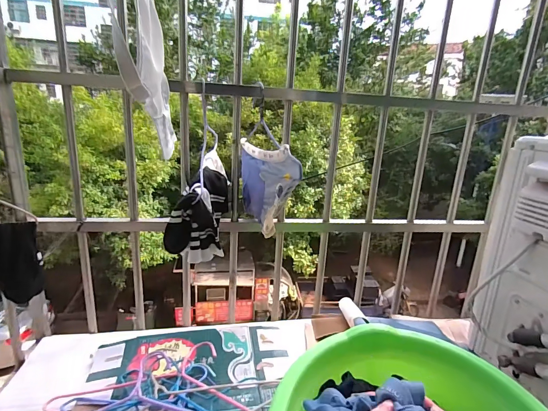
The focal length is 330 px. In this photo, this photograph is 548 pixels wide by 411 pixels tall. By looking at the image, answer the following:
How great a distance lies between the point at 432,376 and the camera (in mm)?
573

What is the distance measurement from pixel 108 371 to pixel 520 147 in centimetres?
98.2

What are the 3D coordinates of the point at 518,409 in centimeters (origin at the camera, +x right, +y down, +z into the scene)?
(35.2, 29.3, 47.6)

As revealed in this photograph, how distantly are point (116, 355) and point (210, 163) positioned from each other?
492 millimetres

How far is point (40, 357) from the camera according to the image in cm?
77.6

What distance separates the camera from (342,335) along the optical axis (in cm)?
56.8

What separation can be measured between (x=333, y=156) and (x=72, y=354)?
0.855 metres

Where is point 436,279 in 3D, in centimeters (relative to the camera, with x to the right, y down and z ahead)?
(46.8, 21.2, 95.2)

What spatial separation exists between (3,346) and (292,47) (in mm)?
861

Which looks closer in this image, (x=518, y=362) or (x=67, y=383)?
(x=518, y=362)

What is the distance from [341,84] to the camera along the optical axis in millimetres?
747

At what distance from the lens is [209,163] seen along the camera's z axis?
83.7cm

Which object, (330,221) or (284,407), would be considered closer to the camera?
(284,407)

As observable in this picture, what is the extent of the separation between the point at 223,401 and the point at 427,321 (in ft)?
1.947

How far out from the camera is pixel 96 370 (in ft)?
2.293

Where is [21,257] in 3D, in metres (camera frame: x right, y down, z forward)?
(-0.427, 0.088, 0.559)

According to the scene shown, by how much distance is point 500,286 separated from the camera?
72.5 cm

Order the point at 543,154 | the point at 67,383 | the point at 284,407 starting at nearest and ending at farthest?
the point at 284,407
the point at 543,154
the point at 67,383

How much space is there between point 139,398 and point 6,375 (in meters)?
0.324

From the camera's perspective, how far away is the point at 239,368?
0.709 metres

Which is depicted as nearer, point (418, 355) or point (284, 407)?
point (284, 407)

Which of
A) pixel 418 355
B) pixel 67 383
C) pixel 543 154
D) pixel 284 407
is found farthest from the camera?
pixel 67 383

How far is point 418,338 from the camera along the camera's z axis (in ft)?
1.854
